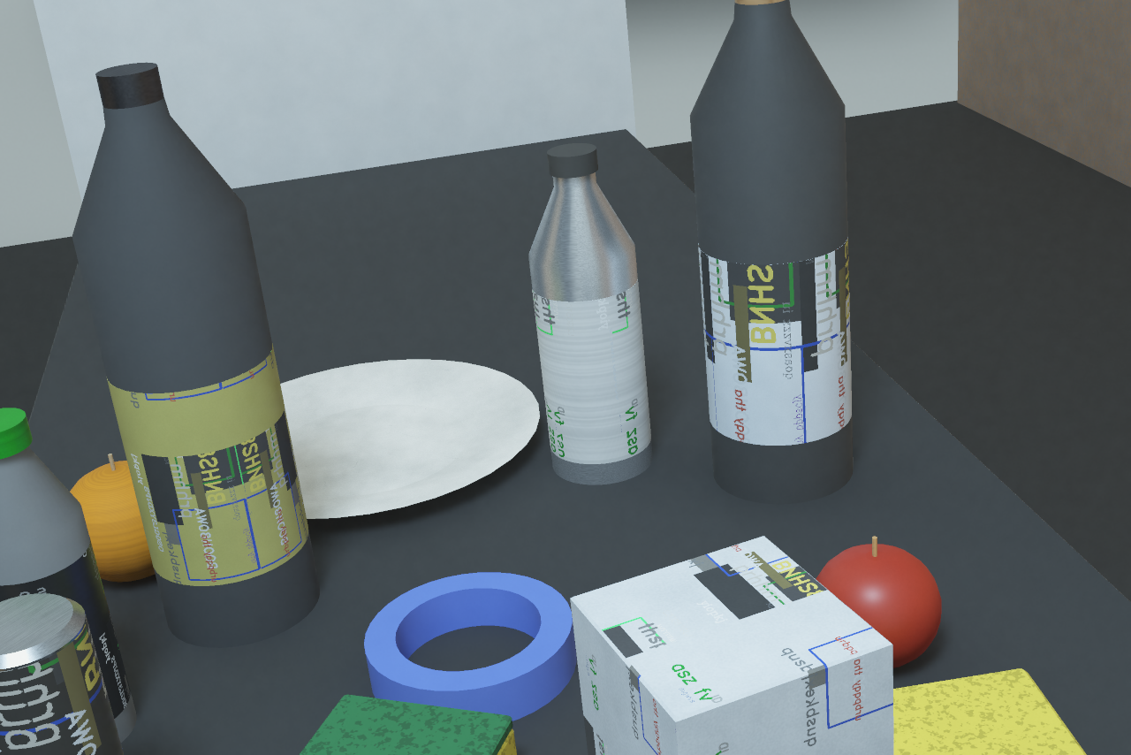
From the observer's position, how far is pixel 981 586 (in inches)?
31.23

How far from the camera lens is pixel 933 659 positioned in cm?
73.8

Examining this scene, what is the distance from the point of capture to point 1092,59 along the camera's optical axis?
4.340 meters

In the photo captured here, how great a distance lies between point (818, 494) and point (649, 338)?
292 mm

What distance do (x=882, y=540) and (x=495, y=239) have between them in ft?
2.183

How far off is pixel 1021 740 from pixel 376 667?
12.23 inches

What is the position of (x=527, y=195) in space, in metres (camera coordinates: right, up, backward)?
(-0.040, 0.190, -1.541)

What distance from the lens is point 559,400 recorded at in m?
0.927

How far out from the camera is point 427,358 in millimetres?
1163

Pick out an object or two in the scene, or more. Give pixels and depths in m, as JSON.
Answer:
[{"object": "bottle", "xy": [589, 328], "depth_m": 0.898}]

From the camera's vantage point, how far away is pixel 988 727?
62.7 cm

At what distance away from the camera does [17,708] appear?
0.584m

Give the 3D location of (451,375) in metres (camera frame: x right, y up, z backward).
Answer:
(-0.084, 0.002, -1.092)

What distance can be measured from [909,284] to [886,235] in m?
0.384

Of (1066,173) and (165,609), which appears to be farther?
(1066,173)

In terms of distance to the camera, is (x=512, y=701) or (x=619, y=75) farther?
(x=619, y=75)

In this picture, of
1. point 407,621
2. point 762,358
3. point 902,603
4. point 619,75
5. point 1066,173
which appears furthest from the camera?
point 1066,173

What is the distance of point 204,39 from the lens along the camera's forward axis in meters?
1.614
